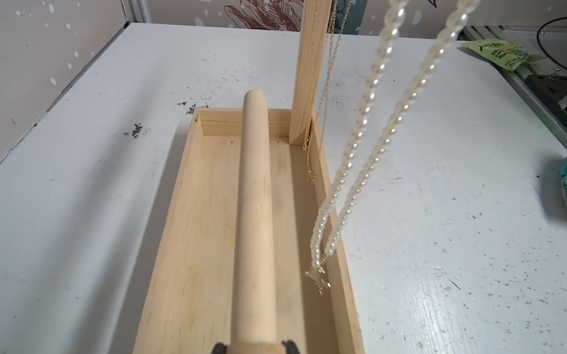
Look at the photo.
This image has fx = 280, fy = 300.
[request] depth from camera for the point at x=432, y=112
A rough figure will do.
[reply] 44 centimetres
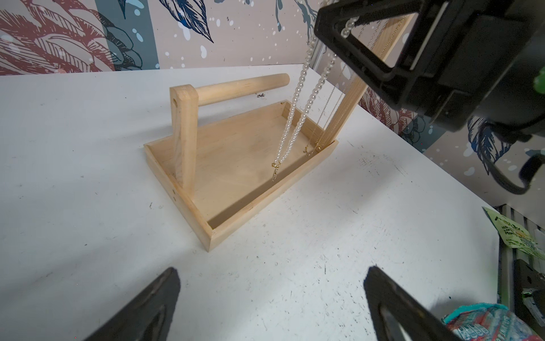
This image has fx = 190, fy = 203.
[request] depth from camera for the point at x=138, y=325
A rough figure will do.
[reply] 7 centimetres
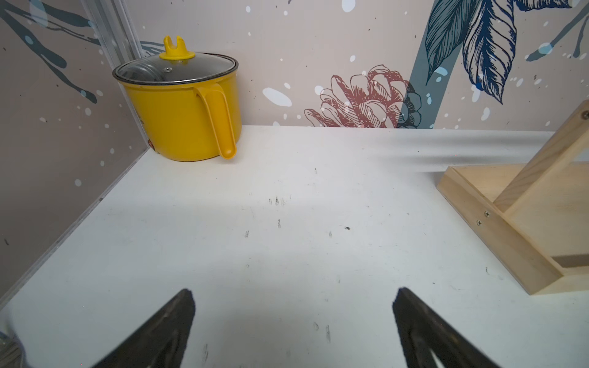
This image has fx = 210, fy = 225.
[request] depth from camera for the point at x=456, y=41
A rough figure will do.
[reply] 40 centimetres
